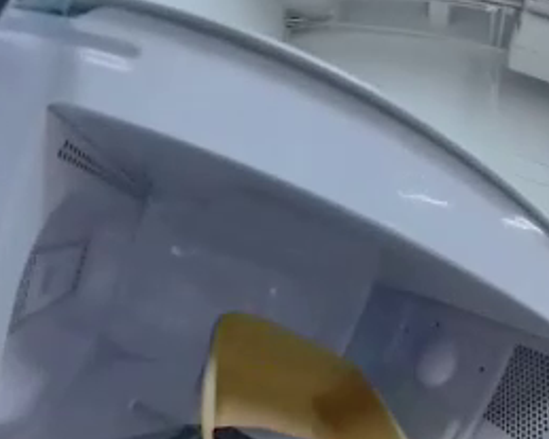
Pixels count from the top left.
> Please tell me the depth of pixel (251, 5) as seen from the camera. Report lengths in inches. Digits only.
89.7
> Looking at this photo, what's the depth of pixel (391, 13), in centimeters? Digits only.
260.1
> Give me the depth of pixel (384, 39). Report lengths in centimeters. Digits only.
268.2
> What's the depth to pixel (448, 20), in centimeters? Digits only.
245.9
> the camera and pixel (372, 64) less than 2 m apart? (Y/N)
N
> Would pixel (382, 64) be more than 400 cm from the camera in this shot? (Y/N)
N
